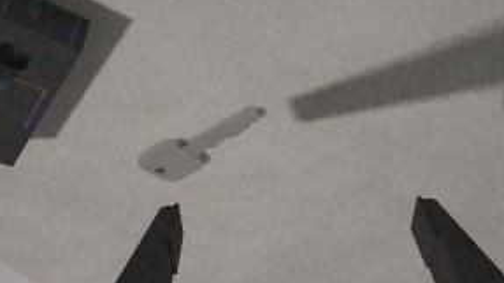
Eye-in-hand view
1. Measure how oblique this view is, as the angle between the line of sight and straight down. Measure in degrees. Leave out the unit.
53
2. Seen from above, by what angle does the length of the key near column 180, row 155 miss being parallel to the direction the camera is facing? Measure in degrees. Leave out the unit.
55
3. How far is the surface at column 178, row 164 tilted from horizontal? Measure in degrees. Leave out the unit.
0
